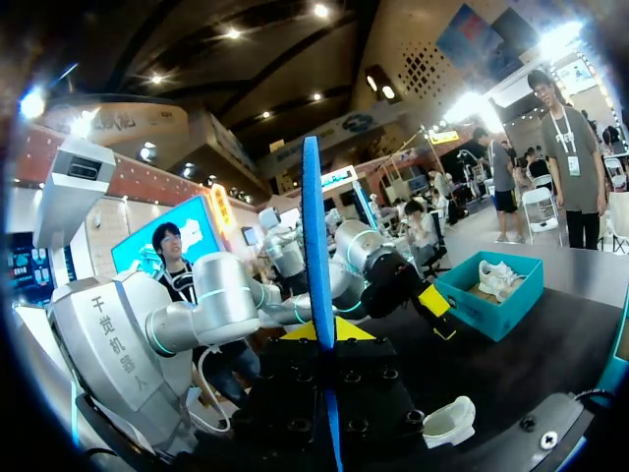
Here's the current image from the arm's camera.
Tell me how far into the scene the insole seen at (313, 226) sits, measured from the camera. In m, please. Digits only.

0.08

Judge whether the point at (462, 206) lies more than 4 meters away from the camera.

yes

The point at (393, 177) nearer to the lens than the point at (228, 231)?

no

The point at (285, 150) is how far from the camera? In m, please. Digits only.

6.54

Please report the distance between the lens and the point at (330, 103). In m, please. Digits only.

5.80

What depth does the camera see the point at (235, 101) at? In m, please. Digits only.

4.13

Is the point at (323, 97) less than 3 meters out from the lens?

no

